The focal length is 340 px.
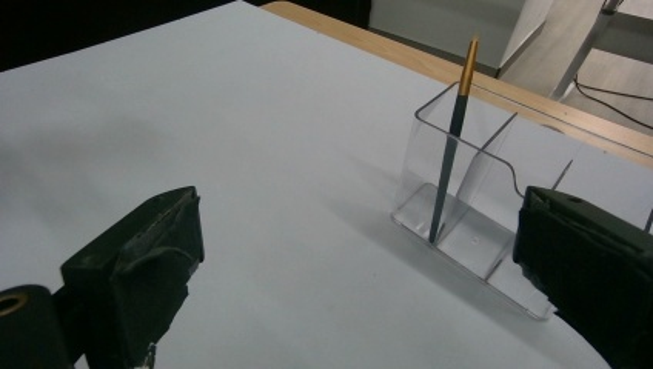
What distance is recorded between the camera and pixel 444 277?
240mm

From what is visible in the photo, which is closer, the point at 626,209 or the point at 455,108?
the point at 455,108

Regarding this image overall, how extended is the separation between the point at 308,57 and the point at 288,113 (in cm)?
13.2

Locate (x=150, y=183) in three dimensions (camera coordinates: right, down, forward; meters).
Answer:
(-0.156, 0.000, 0.297)

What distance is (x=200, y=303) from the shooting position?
0.224m

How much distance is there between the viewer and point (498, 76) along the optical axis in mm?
1617

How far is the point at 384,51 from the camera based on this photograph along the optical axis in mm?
520

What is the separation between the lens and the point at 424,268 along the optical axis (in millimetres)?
245

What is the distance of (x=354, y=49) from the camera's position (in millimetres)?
477

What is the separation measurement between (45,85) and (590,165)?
0.610m

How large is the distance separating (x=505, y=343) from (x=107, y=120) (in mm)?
416

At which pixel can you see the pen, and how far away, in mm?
(450, 145), 192 mm

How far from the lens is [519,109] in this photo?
0.419m

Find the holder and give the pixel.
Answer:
(482, 234)

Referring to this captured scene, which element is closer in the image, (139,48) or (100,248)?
(100,248)

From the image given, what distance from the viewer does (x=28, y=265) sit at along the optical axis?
24.1 cm

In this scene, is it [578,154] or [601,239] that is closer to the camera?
[601,239]

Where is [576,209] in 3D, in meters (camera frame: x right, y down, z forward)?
(0.056, 0.006, 0.075)

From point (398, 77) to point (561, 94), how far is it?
55.89 inches
